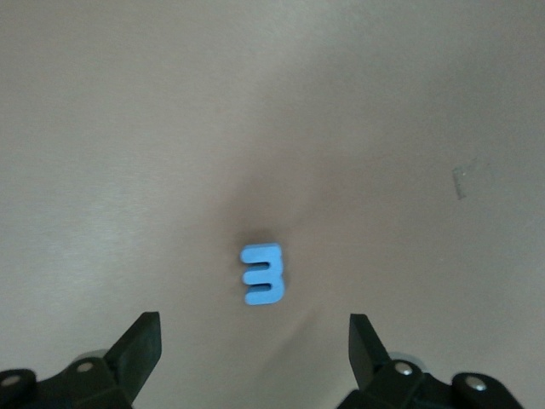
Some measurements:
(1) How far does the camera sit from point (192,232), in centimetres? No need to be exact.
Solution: Estimated at 20 centimetres.
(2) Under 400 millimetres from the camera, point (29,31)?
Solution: Yes
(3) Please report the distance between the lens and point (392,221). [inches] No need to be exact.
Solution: Roughly 8 inches from the viewpoint.
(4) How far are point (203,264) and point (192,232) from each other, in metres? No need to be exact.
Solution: Around 0.02 metres, point to point.
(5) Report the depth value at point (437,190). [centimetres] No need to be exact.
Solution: Around 20 centimetres.
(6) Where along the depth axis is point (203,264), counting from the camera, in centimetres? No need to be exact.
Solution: Somewhere near 20 centimetres.
